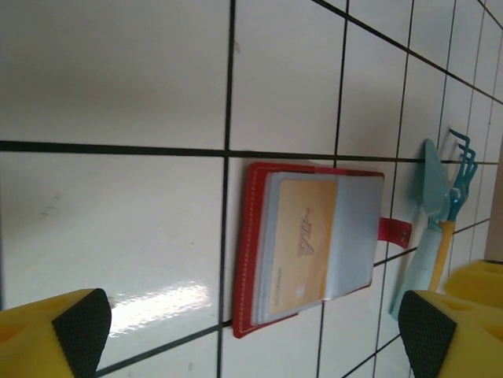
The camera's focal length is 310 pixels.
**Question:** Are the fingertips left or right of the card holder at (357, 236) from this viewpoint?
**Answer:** Left.

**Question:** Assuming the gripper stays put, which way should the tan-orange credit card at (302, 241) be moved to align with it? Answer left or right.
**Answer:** Left.

